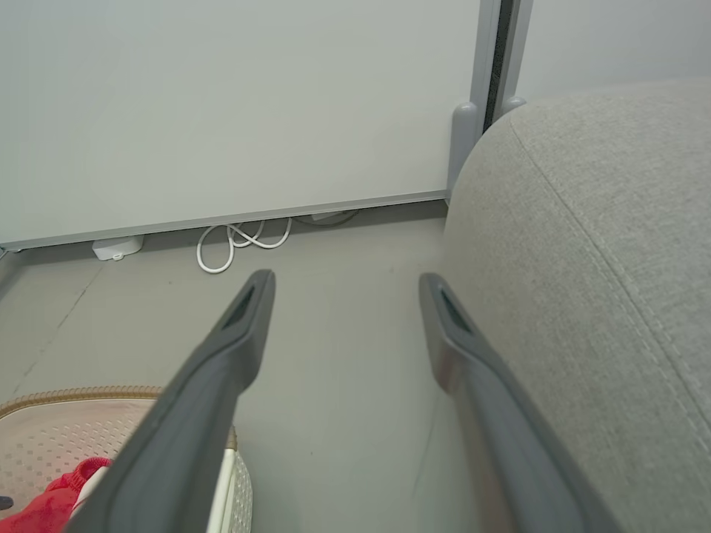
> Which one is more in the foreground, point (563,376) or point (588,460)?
point (588,460)
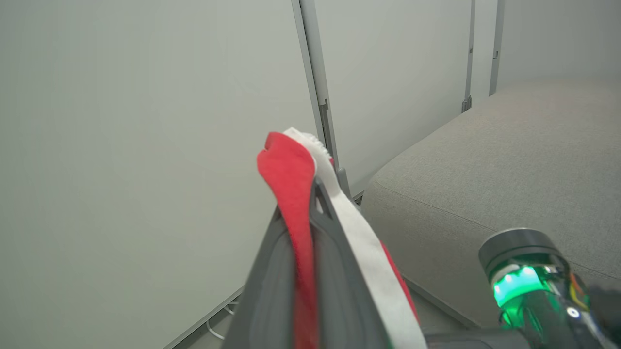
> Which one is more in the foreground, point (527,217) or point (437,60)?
point (527,217)
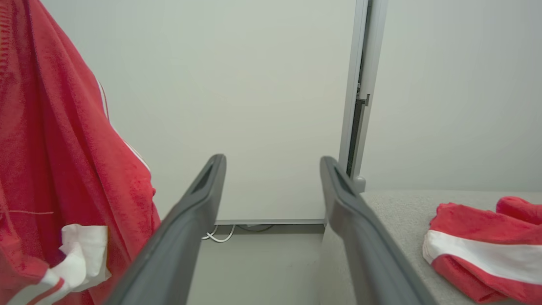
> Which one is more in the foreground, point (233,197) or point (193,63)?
point (193,63)
